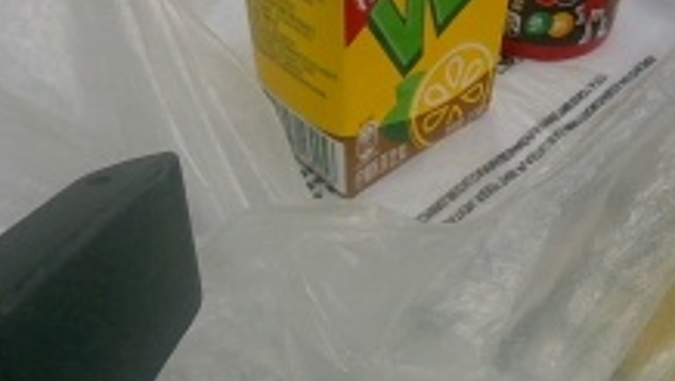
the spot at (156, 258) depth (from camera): 8.2 cm
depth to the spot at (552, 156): 20.8 cm
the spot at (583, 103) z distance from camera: 22.4 cm
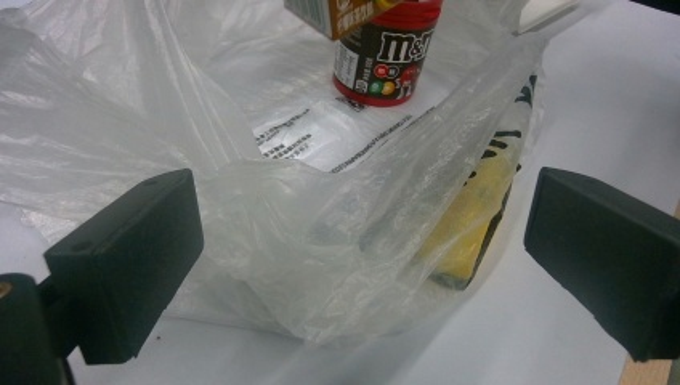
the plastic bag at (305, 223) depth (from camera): 11.0 cm
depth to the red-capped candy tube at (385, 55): 22.4 cm
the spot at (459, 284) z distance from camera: 16.1 cm
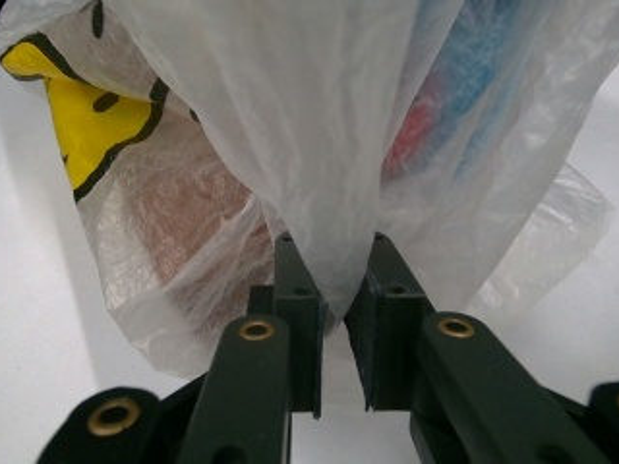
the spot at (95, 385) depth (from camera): 15.8 cm
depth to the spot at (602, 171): 21.4 cm
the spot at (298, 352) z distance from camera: 7.7 cm
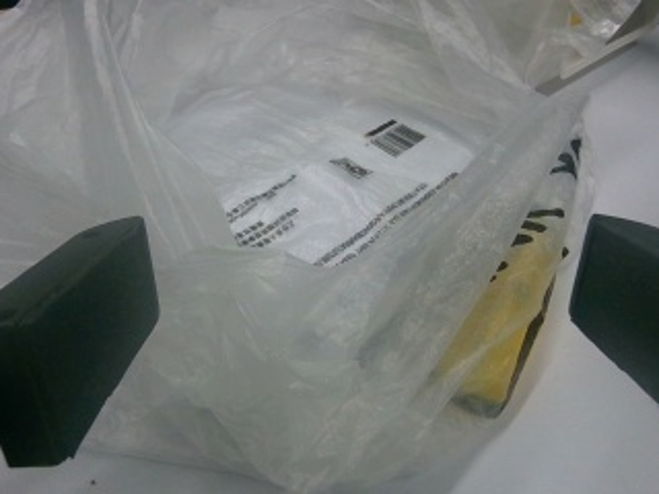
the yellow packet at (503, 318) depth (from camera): 15.3 cm
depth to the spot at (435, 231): 14.6 cm
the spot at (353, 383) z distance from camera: 11.2 cm
